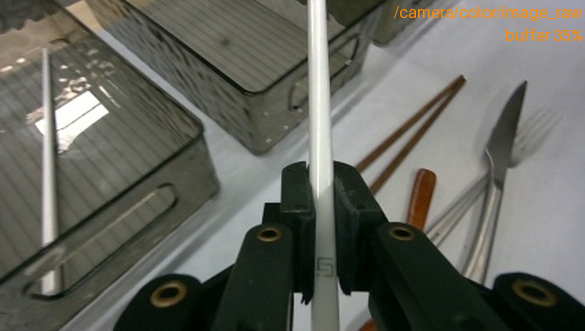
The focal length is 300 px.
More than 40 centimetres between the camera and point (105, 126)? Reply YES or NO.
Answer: NO.
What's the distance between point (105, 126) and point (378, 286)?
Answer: 27.0 centimetres
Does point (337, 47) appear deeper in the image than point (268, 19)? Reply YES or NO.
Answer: NO.
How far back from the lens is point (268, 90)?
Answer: Depth: 18.7 centimetres.
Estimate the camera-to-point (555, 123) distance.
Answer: Looks like 28.0 centimetres.
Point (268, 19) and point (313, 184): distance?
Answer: About 29.6 centimetres, straight-line.
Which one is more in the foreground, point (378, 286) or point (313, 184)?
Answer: Pretty sure it's point (378, 286).
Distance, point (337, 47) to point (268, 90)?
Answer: Best guess: 7.1 centimetres.
